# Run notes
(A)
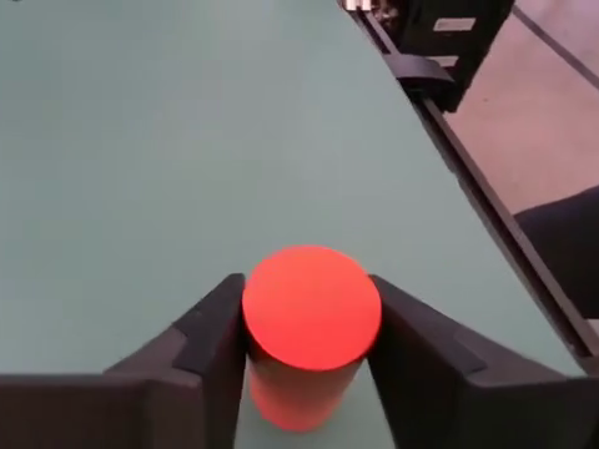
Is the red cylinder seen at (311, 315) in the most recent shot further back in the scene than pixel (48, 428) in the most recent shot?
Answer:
yep
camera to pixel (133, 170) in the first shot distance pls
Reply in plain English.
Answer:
Around 17.5 cm.
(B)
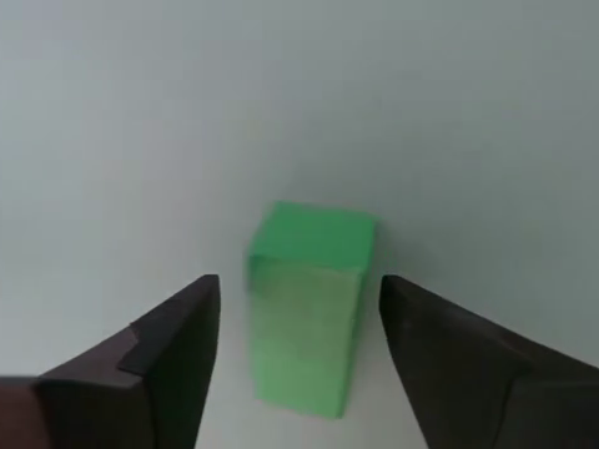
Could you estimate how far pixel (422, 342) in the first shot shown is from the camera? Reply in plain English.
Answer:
The depth is 7.2 cm.
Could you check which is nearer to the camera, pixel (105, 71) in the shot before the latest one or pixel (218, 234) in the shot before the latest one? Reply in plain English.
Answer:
pixel (218, 234) in the shot before the latest one
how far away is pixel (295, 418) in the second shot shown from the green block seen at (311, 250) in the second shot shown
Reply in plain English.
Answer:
I'd say 6.3 cm.
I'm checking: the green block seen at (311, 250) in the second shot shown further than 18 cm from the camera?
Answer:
nope
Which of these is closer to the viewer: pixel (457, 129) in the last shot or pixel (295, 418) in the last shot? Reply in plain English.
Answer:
The closer one is pixel (457, 129) in the last shot.
